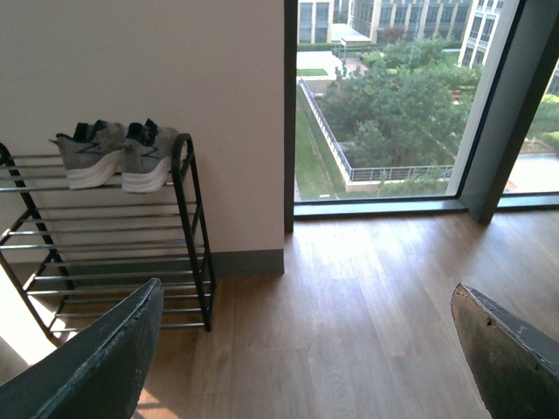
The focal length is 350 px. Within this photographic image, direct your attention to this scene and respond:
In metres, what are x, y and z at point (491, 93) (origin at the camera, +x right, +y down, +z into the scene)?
(0.789, -0.447, 1.285)

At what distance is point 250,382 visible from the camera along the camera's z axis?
33.94 inches

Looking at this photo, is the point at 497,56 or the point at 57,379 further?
the point at 497,56

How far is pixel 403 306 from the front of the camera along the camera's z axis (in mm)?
1073

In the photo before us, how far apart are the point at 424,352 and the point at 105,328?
3.406 ft

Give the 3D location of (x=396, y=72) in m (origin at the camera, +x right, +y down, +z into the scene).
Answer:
(0.410, -0.492, 1.210)

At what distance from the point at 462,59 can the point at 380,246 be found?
71.9 centimetres

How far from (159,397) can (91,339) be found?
0.87m

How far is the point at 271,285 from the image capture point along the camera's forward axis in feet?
3.72

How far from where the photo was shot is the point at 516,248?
1320 millimetres

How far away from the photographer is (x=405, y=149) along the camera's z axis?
4.592 feet

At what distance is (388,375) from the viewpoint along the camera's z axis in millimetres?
891

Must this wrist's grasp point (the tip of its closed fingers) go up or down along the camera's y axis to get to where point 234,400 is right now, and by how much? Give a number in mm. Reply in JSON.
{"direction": "down", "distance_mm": 423}

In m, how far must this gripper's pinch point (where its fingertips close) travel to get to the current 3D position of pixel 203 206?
0.83

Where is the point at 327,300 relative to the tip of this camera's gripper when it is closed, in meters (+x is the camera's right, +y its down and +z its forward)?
(0.143, 0.250, 0.985)

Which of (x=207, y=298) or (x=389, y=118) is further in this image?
(x=389, y=118)

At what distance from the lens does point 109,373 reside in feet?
0.24

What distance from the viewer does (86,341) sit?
72 millimetres

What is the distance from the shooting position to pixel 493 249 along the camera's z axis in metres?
1.31

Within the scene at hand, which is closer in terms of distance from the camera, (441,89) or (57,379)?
(57,379)

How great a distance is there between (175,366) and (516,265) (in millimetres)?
1187

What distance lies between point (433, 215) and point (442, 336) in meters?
0.63

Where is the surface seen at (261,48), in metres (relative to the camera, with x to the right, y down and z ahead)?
(-0.038, -0.347, 0.727)

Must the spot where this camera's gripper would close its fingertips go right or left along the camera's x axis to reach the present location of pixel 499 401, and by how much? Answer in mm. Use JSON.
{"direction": "right", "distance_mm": 44}

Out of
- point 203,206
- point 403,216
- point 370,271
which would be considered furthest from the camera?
point 403,216

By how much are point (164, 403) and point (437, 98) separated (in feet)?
4.28

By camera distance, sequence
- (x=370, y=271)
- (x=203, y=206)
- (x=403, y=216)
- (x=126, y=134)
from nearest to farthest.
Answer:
(x=126, y=134) < (x=203, y=206) < (x=370, y=271) < (x=403, y=216)
